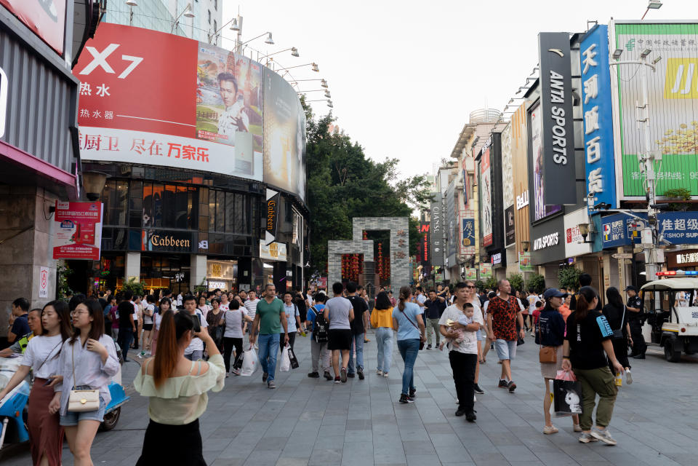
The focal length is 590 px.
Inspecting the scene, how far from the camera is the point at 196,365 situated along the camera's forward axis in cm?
392

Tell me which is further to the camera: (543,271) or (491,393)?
(543,271)

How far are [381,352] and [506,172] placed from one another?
126 feet

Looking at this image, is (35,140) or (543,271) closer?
(35,140)

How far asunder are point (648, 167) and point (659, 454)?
693 inches

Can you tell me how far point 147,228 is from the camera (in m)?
33.5

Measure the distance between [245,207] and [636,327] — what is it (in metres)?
27.8

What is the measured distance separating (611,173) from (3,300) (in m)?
24.7

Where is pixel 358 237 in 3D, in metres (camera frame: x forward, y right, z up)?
(36.94, 0.57, -0.30)

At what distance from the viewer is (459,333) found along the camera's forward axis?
811 cm

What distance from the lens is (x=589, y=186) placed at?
28656 mm

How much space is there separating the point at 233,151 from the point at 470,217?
31.5 metres

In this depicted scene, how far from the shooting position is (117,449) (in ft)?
21.9

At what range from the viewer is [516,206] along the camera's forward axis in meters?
45.1

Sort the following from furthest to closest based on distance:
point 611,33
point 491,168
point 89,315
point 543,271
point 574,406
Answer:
1. point 491,168
2. point 543,271
3. point 611,33
4. point 574,406
5. point 89,315

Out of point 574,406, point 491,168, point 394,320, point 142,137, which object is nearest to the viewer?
point 574,406

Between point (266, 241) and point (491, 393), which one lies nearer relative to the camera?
point (491, 393)

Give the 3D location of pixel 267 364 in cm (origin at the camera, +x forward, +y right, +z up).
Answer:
(1148, -158, -256)

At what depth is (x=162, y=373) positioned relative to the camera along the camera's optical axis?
380 cm

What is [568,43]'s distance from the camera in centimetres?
2942

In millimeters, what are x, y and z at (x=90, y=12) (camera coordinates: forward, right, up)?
(13312, -5860, 4986)

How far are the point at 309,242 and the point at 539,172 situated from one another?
2637 centimetres

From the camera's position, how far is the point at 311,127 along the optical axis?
5406 centimetres
